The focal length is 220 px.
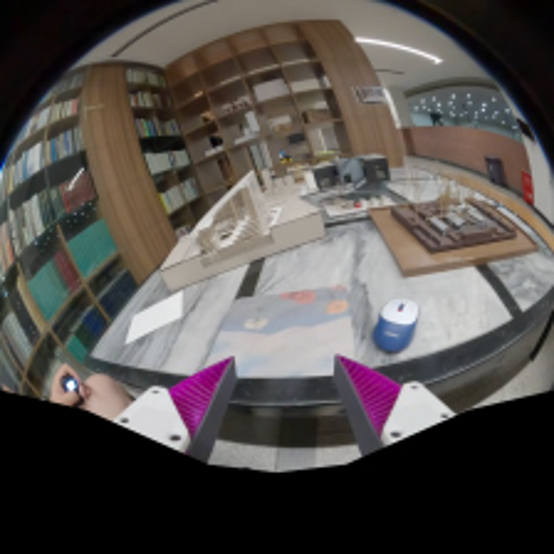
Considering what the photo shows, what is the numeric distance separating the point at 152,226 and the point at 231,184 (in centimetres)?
156.4

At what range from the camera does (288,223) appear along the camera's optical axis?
2.056 feet

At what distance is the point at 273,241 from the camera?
25.43 inches

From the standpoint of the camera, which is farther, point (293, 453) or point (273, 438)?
point (273, 438)

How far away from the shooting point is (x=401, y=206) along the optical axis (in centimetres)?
63.4

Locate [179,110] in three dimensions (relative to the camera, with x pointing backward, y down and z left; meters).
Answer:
(-2.183, -2.446, 1.442)

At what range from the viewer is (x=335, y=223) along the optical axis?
73.5cm

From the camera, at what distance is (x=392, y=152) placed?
2.248 m

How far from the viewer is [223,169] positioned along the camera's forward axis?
338.4 cm

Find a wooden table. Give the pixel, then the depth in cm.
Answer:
[424, 258], 41.1 cm

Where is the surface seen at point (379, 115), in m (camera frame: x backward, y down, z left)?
(-1.965, -2.111, -1.337)

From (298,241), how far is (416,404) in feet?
1.999

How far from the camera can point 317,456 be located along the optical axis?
47.0 centimetres

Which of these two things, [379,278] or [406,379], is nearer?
[406,379]

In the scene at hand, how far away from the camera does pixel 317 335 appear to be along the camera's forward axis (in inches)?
13.76

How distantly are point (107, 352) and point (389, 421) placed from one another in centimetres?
69.0

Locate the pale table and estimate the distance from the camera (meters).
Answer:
(273, 268), 0.591 meters

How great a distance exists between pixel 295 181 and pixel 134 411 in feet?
6.285

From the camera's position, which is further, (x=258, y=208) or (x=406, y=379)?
(x=258, y=208)

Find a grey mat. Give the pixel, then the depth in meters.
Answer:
(298, 320), 0.393 meters
